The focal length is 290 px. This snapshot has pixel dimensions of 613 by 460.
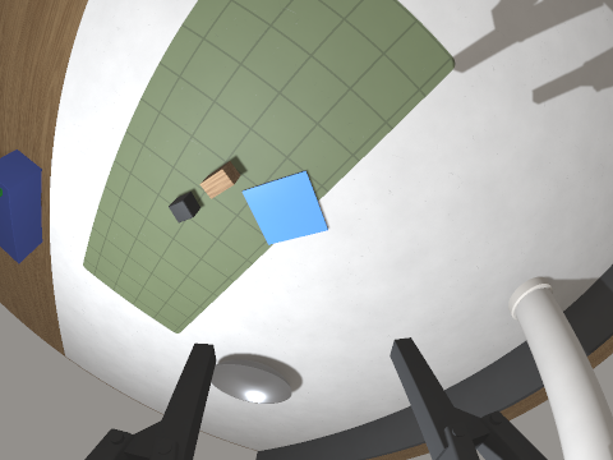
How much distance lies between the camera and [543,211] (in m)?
0.320

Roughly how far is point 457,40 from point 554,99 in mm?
152

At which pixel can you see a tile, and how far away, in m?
(286,208), 0.351 m

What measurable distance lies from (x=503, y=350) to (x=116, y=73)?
836 mm

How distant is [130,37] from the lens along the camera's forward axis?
242 mm

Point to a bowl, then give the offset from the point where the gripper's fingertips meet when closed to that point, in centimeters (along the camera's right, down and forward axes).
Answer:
(250, 381), offset (-12.4, 30.9, 50.3)

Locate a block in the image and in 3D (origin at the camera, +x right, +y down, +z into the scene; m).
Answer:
[220,180], at (-0.096, -0.055, 0.310)

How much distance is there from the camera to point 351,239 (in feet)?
1.223

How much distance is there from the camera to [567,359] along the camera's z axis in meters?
0.253

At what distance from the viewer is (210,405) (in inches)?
29.96

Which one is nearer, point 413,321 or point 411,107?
point 411,107

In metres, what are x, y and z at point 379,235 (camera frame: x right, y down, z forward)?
(0.095, 0.007, 0.366)

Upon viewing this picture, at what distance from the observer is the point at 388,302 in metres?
0.430

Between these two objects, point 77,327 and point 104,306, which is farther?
point 77,327

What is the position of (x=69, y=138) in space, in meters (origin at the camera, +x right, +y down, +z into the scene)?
(-0.351, -0.140, 0.315)

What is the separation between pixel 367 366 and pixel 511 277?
32.2 cm

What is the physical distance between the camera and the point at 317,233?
0.372 m

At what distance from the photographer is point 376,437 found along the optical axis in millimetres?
655

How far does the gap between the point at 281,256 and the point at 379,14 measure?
12.64 inches

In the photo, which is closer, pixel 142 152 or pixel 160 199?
pixel 142 152
